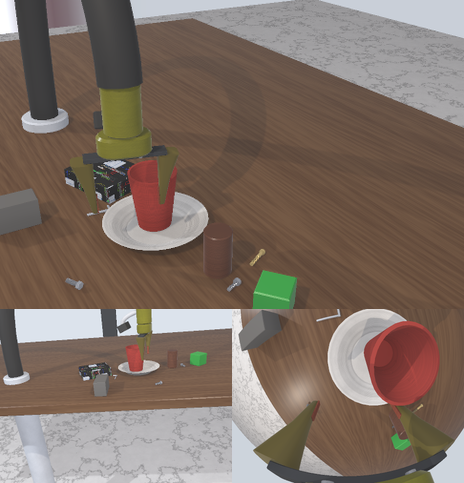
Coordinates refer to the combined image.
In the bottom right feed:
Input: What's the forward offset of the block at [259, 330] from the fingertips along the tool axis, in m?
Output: approximately 0.021 metres
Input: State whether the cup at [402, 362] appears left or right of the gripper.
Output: right
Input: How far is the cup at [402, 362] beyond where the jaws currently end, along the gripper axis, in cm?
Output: approximately 2.8 centimetres
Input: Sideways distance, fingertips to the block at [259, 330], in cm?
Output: 13.1 centimetres to the left
